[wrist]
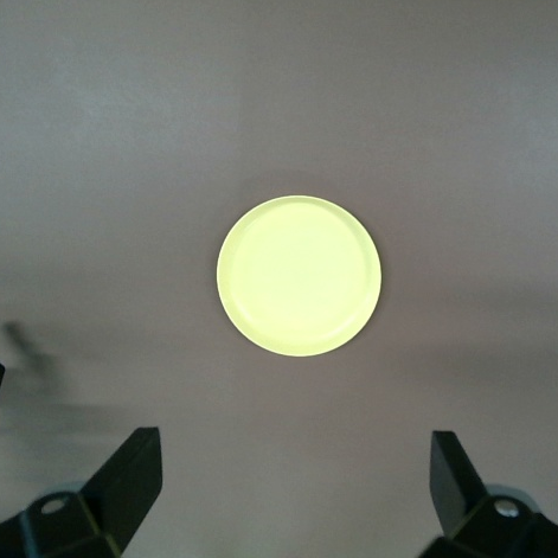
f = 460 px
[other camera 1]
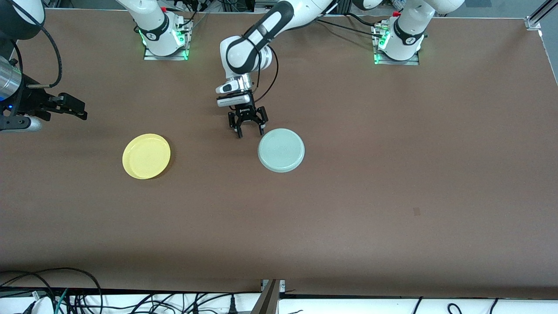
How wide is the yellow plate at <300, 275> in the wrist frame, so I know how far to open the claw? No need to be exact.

around 0.19 metres

